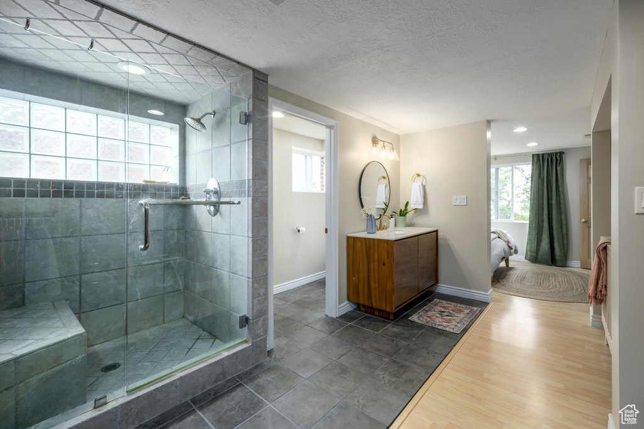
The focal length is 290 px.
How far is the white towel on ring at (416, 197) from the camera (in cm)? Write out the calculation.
Endpoints: (420, 181), (415, 209)
Actual size: about 38.2 cm
Size in pixels = sqrt((420 - 415)^2 + (209 - 181)^2) = 28 px
Depth = focal length * actual size / size in pixels = 290 * 38.2 / 28 = 395.6 cm
